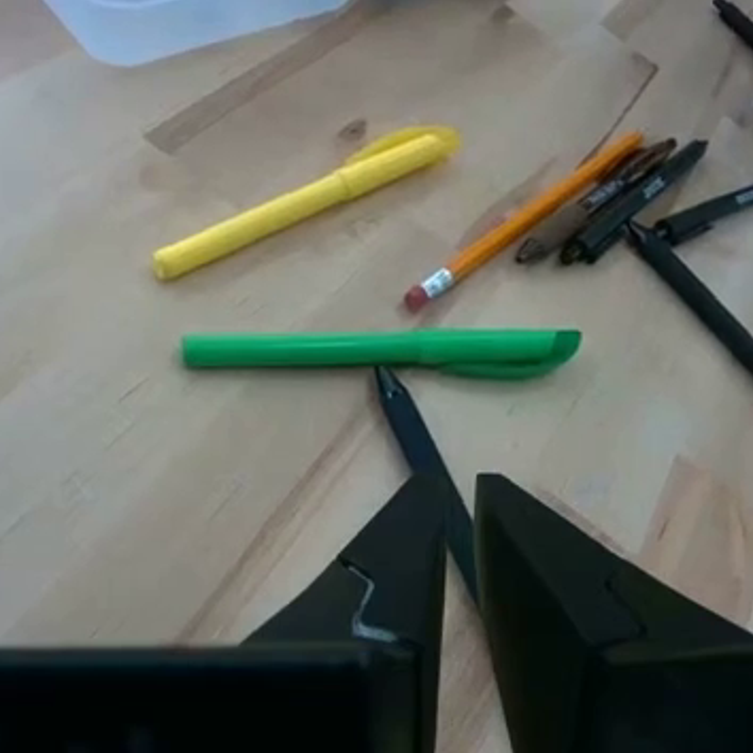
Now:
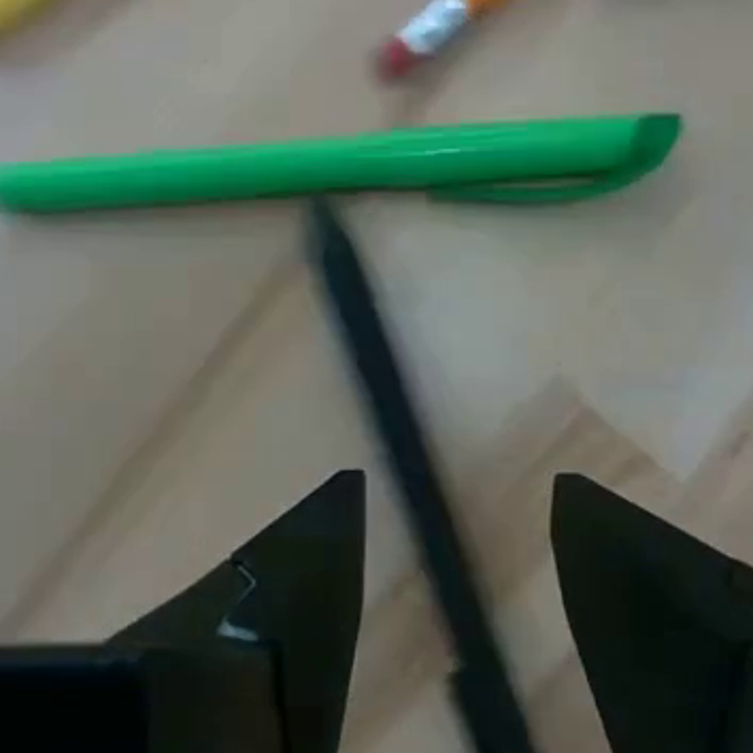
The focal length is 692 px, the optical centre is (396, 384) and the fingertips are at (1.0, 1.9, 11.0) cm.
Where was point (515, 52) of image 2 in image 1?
[478, 301]
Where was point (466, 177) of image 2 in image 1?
[463, 359]
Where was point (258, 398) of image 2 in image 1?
[346, 490]
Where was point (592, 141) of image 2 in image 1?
[533, 340]
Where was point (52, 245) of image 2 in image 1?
[211, 388]
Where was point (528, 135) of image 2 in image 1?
[498, 334]
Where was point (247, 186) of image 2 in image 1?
[339, 354]
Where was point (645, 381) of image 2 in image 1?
[593, 486]
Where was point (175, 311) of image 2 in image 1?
[290, 432]
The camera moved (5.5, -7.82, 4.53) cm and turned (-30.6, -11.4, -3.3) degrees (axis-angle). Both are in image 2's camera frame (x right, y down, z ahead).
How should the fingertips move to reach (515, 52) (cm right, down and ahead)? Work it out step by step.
Match in image 1: (478, 301)
Lens distortion: small
With the camera's turn undone = (478, 301) rotated by (30.6, 11.4, 3.3) degrees = (687, -153)
Parallax in y = -153 - 52 = -205 px
Pixels from centre = -153 - 384 = -537 px
Depth = (focal length × move down - pixels from centre × move ahead) / parallax = (692 × (-7.82) - (-537) × 4.53) / (-205) = (-5411.44 - (-2432.61)) / (-205) = -2978.83 / (-205) = 14.5 cm
Right of the camera = (x - centre x) × depth / focal length = (515 - 396) × 14.5 / 692 = 2.5 cm
Down from the camera = (y - centre y) × depth / focal length = (52 - 384) × 14.5 / 692 = -7.0 cm
From the fingertips = (right, down, depth) - fingertips = (2.5, -7.0, 14.5) - (1.0, 1.9, 11.0) = (1.5, -8.9, 3.5) cm
Between the fingers? no
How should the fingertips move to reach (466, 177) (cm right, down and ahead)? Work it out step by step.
Match in image 1: (463, 359)
Lens distortion: small
With the camera's turn undone = (463, 359) rotated by (30.6, 11.4, 3.3) degrees = (652, -62)
Parallax in y = -62 - 177 = -239 px
Pixels from centre = -62 - 384 = -446 px
Depth = (focal length × move down - pixels from centre × move ahead) / parallax = (692 × (-7.82) - (-446) × 4.53) / (-239) = (-5411.44 - (-2020.38)) / (-239) = -3391.06 / (-239) = 14.2 cm
Right of the camera = (x - centre x) × depth / focal length = (466 - 396) × 14.2 / 692 = 1.4 cm
Down from the camera = (y - centre y) × depth / focal length = (177 - 384) × 14.2 / 692 = -4.2 cm
From the fingertips = (right, down, depth) - fingertips = (1.4, -4.2, 14.2) - (1.0, 1.9, 11.0) = (0.4, -6.1, 3.2) cm
Between the fingers? no
